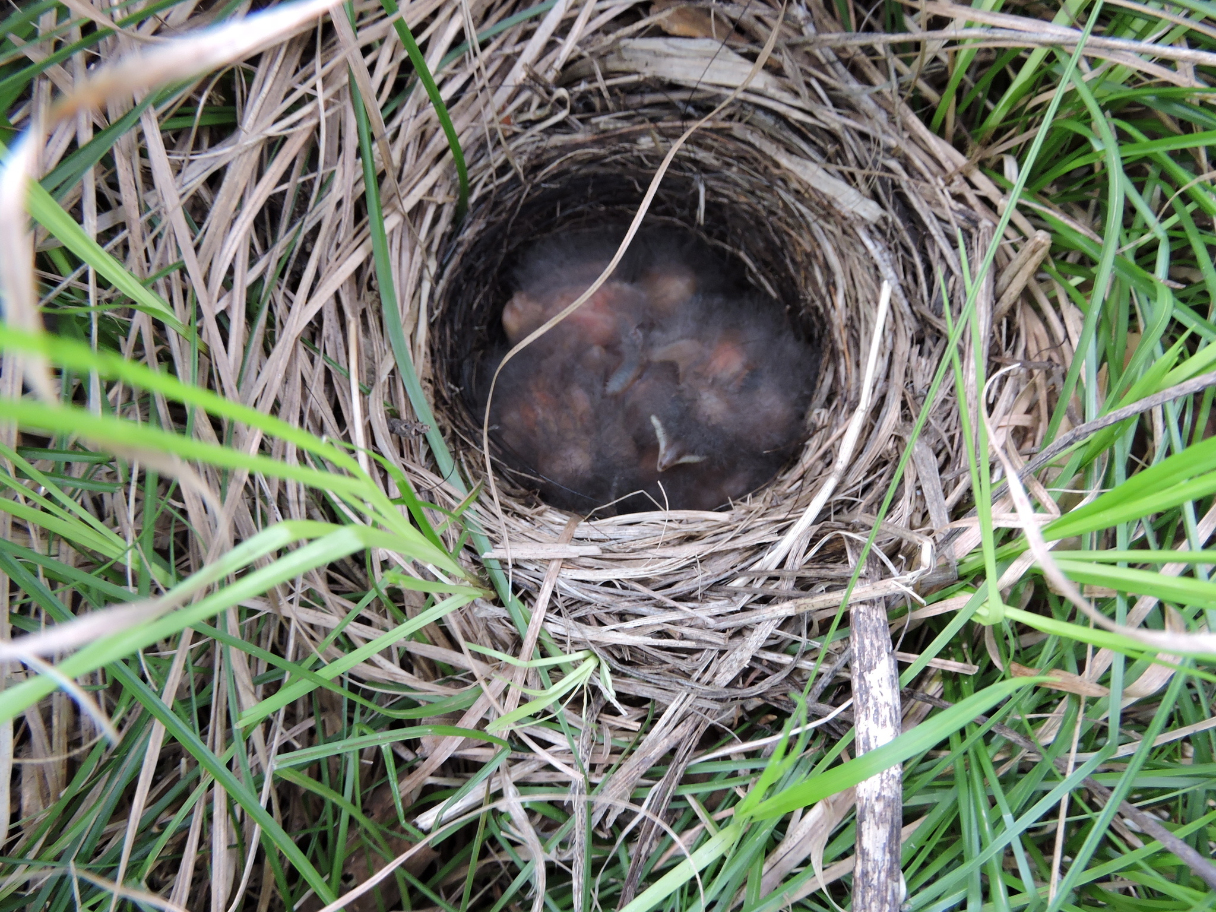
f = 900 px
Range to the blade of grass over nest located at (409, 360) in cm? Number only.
14
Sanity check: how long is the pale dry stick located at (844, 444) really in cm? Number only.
5
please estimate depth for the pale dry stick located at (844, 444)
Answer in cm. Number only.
15
